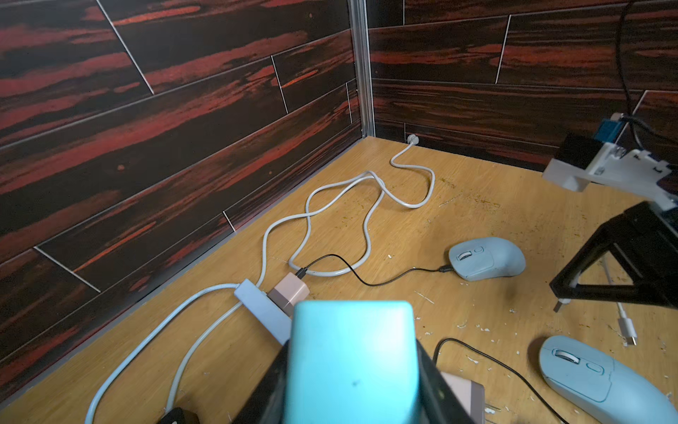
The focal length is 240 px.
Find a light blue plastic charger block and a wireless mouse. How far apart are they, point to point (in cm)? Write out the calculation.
Light blue plastic charger block: pixel (351, 363), depth ≈ 6.6 cm
Wireless mouse: pixel (481, 258), depth ≈ 34.2 cm
Difference across the image ≈ 19.2 cm
Depth difference = 34.2 - 6.6 = 27.6 cm
Straight-line distance = sqrt(difference across the image^2 + depth difference^2) = sqrt(19.2^2 + 27.6^2) = 33.6 cm
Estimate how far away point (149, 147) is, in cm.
37.3
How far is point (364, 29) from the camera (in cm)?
61.2
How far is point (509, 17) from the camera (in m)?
0.443
